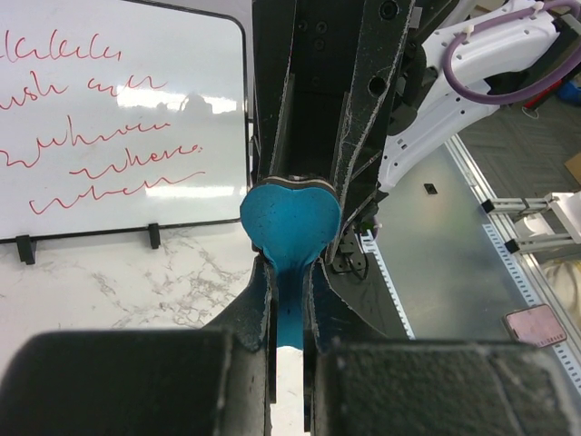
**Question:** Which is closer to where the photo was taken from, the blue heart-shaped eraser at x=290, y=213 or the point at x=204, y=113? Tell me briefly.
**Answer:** Should be the blue heart-shaped eraser at x=290, y=213.

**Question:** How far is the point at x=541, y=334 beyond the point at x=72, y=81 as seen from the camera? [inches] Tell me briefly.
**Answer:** 11.3 in, approximately.

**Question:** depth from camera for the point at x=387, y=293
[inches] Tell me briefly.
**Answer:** The point at x=387, y=293 sits about 24.6 in away.

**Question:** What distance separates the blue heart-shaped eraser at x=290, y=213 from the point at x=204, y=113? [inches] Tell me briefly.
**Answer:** Looks like 16.8 in.

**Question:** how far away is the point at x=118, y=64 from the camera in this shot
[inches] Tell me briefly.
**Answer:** The depth is 17.7 in.

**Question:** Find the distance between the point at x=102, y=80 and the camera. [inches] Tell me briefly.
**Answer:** It's roughly 17.5 in from the lens.

